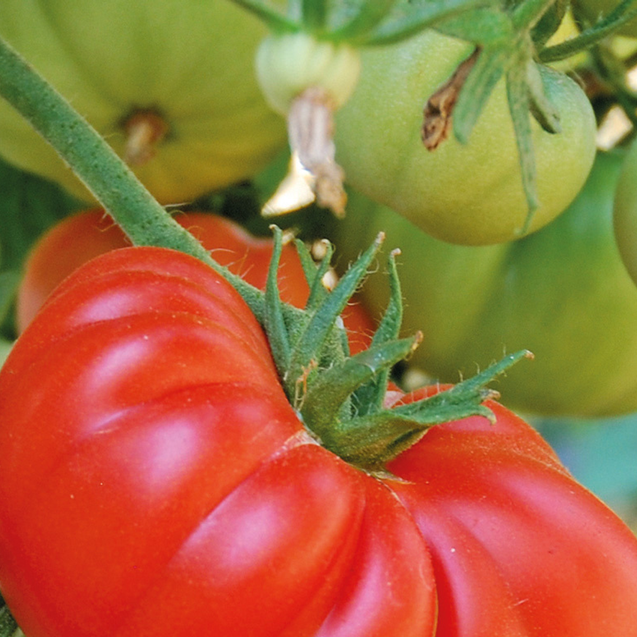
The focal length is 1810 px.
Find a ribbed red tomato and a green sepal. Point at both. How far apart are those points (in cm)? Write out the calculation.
Ribbed red tomato: pixel (303, 572), depth ≈ 24.5 cm
Green sepal: pixel (359, 375), depth ≈ 25.6 cm
Gap in the image plane ≈ 2.8 cm
Depth gap = 25.6 − 24.5 = 1.1 cm
Total distance = √(gap in the image plane² + depth gap²) = √(2.8² + 1.1²) = 3.0 cm
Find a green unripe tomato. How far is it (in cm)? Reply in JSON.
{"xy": [538, 310], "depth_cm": 36.3}
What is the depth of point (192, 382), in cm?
25.0
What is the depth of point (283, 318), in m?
0.272
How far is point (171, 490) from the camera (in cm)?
24.3
